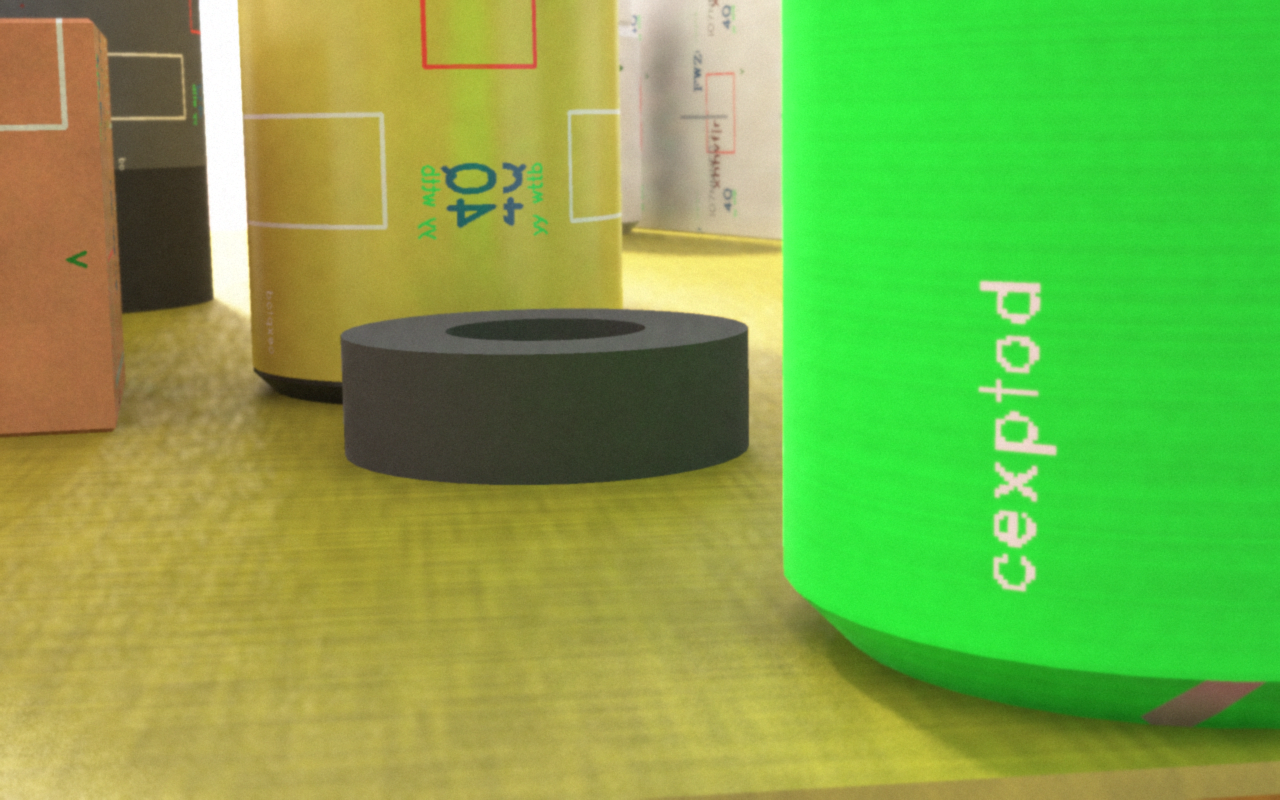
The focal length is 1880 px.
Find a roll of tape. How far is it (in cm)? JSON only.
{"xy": [545, 395], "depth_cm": 26.9}
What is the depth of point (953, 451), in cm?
16.1
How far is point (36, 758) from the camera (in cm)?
15.7
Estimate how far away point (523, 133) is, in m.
0.34
